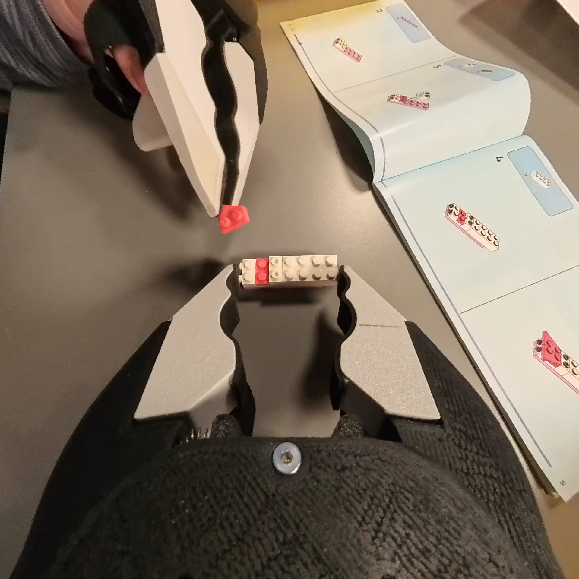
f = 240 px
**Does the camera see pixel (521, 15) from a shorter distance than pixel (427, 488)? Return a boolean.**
False

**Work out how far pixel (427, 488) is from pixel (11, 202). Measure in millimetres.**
268

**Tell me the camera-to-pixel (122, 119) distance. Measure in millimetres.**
191

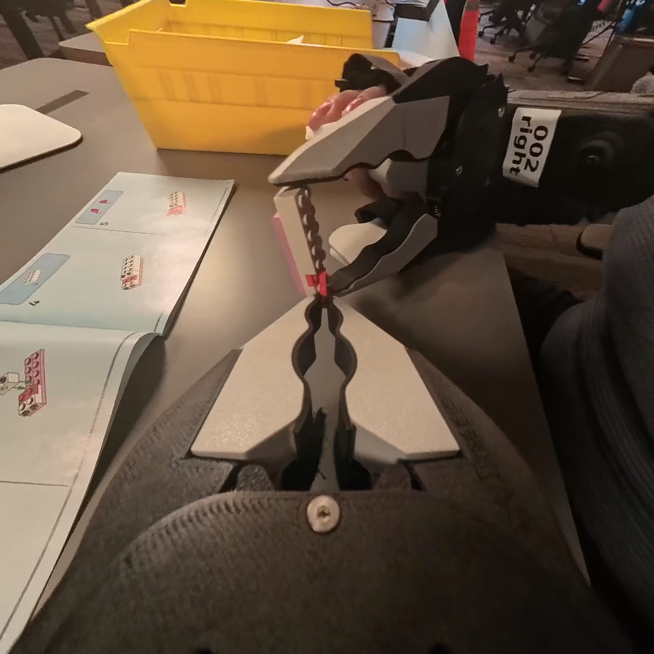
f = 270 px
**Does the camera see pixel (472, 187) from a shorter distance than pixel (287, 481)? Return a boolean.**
False

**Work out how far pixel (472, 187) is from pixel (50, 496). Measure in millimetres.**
292

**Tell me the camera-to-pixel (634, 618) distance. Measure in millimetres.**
169

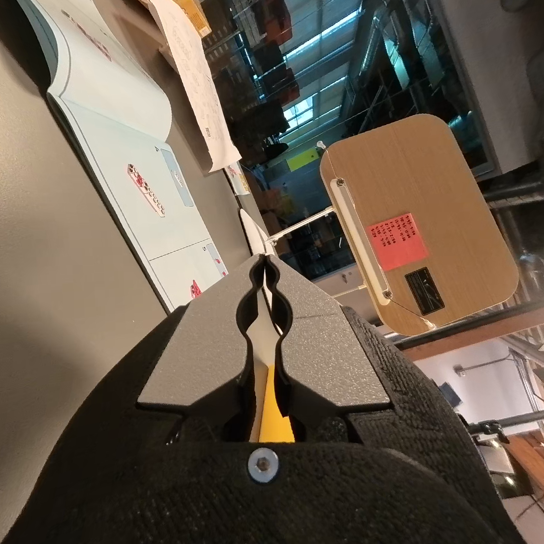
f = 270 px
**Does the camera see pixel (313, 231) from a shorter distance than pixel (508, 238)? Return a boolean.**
False

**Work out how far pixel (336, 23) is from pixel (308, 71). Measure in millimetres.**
734

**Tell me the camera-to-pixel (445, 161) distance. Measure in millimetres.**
459

